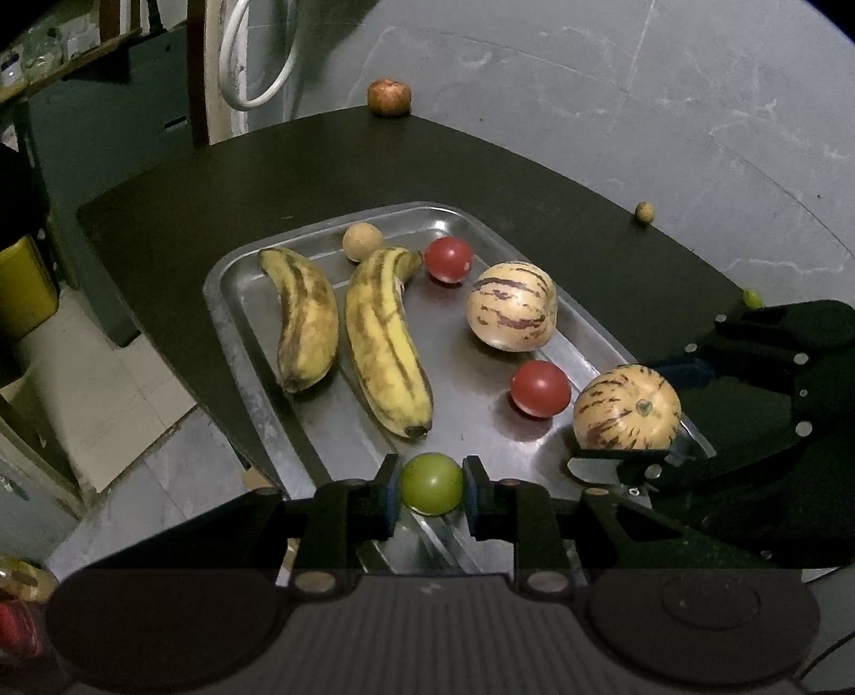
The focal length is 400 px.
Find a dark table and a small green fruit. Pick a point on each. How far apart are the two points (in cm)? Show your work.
Dark table: pixel (535, 177), depth ≈ 42.3 cm
Small green fruit: pixel (432, 484), depth ≈ 14.3 cm
Difference across the image ≈ 29.9 cm
Depth difference = 42.3 - 14.3 = 28.0 cm
Total distance = √(difference across the image² + depth difference²) = √(29.9² + 28.0²) = 41.0 cm
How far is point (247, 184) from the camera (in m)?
0.31
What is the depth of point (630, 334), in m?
0.27
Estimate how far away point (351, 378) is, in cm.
20.0
